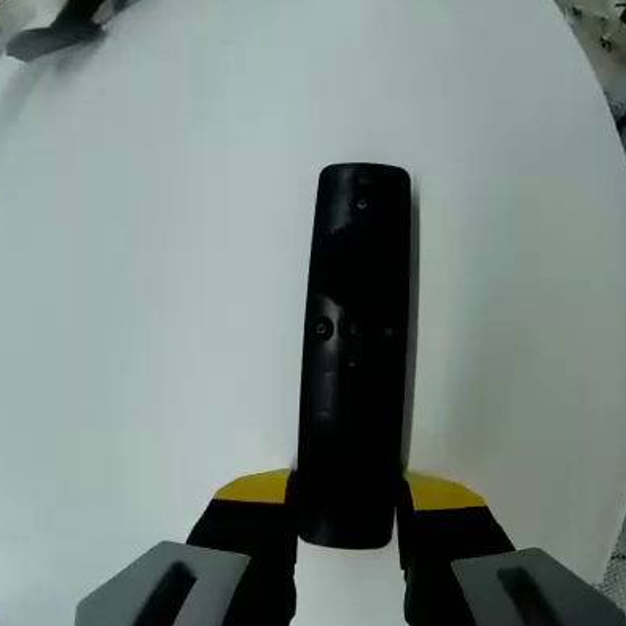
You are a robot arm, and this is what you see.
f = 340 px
**Question:** How wide is the black remote control where the fingers would close on it? (in meters)
**Answer:** Roughly 0.035 m.

